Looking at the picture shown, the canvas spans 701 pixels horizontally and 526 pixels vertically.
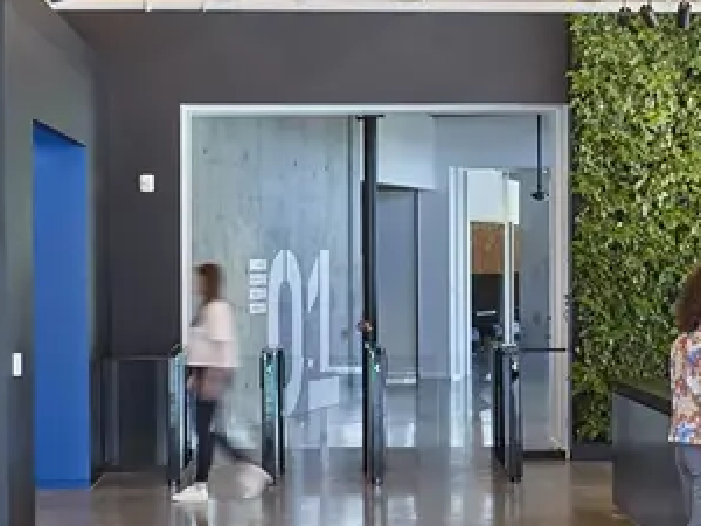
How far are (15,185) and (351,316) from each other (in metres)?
6.52

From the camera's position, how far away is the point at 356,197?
45.1ft

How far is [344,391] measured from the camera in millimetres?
14722

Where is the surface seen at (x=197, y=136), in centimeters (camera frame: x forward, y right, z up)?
(1184, -103, 86)

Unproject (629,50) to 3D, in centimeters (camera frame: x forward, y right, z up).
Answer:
(1129, 182, 138)

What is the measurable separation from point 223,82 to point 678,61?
2.97m

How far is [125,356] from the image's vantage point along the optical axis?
443 inches

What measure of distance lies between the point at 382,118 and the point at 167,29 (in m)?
2.29

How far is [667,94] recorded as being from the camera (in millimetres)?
11337

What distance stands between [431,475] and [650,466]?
8.04ft

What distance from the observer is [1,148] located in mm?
7700

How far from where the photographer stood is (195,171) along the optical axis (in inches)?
465

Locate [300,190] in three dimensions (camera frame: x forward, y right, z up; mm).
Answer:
(13589, -387, 565)

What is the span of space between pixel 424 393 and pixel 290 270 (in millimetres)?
1819

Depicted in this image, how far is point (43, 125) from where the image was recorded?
29.7 feet

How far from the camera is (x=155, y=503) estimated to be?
969 centimetres

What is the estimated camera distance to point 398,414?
13786 millimetres

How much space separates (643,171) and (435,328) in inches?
168
